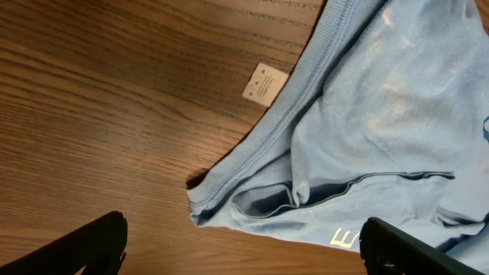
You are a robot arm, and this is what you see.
Q: What is the small white sewn-in label's position relative to the fingertips, in the tool frame? Reply in plain English.
A: Measured from the fingertips in the gripper frame, the small white sewn-in label lies 17 mm to the right, 34 mm up and 97 mm forward.
Q: my fingertips and the fabric at (364,148): how far apart? Reply in plain English.
A: Distance from the fingertips to the fabric at (364,148): 143 mm.
